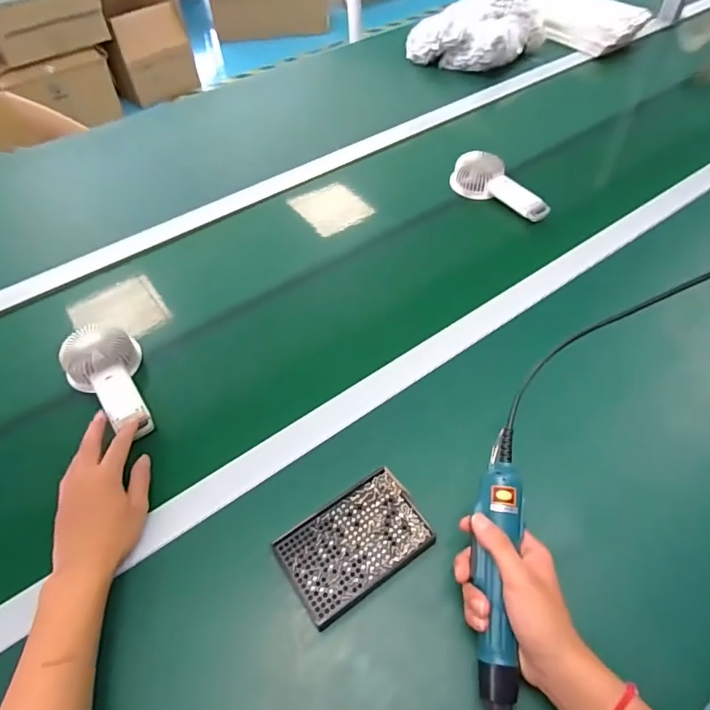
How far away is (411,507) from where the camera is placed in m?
0.49

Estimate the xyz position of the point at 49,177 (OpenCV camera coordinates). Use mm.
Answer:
(-641, -373, 1074)

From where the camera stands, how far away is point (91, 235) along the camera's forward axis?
117.8 centimetres

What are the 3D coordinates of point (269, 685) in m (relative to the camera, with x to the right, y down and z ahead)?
(-0.075, 0.289, 0.431)

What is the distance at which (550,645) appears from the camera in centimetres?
36.3

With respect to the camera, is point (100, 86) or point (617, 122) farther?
point (100, 86)

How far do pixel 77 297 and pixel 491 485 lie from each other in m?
0.70

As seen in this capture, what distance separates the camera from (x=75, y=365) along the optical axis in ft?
2.06

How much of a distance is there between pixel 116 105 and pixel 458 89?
1721 millimetres

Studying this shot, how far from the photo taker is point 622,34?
1.07 meters

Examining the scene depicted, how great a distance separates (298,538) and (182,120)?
37.94 inches

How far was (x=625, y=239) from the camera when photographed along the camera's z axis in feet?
2.33

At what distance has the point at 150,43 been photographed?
7.261 feet

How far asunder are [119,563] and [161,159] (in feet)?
3.00

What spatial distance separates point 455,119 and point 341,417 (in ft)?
2.61

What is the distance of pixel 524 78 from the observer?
43.01 inches

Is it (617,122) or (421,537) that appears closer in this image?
(421,537)

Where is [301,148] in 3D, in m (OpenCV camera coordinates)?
(-0.126, -0.495, 1.212)

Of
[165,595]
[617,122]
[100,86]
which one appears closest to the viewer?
[165,595]

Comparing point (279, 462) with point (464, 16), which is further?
point (464, 16)

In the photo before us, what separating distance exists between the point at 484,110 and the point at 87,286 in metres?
0.88

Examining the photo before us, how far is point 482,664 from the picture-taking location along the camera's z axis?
15.66 inches

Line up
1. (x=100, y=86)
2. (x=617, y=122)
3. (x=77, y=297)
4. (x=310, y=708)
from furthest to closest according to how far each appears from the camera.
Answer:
(x=100, y=86), (x=617, y=122), (x=77, y=297), (x=310, y=708)
